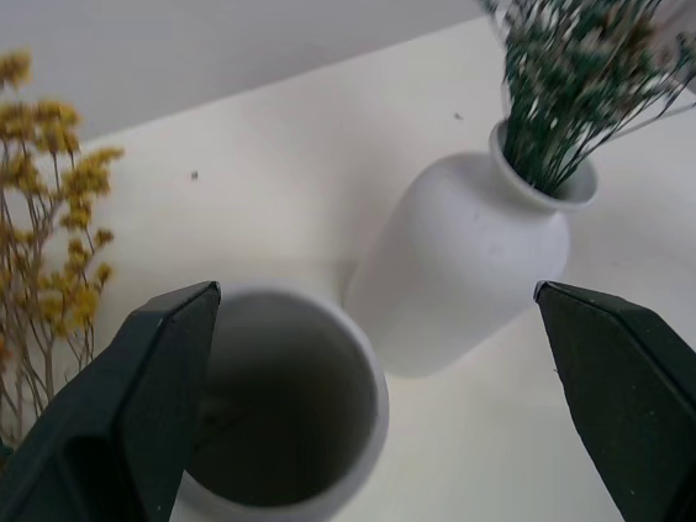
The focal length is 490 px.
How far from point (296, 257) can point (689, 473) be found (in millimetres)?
262

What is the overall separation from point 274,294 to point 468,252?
98 millimetres

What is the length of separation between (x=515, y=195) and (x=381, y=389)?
0.331 ft

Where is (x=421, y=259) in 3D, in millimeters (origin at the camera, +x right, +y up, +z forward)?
(32, 1, 215)

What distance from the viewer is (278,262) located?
12.04 inches

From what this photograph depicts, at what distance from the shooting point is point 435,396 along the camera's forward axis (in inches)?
11.21

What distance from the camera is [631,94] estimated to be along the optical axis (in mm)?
157

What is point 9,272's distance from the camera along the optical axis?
20.4 centimetres

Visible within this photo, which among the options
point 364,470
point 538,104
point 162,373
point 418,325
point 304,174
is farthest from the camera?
point 304,174

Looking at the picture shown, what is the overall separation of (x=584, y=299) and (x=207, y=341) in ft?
0.235

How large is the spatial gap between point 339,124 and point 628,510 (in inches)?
13.81

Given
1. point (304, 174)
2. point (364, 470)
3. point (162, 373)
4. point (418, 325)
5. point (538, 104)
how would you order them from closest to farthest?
point (162, 373) < point (364, 470) < point (538, 104) < point (418, 325) < point (304, 174)

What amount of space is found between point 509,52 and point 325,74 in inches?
11.10

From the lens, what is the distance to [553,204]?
0.185m

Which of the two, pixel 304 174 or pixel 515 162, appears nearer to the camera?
pixel 515 162

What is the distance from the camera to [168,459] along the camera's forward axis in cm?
7.2

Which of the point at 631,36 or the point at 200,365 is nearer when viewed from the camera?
the point at 200,365

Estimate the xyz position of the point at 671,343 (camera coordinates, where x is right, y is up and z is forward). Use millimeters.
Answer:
(48, -12, 73)

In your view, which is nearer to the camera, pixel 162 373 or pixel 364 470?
pixel 162 373

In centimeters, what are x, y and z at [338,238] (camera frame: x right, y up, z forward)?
(-0.6, 1.5, 32.8)

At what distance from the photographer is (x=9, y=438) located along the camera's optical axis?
18.9cm

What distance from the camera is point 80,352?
221 millimetres

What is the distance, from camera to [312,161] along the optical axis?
35.9 centimetres
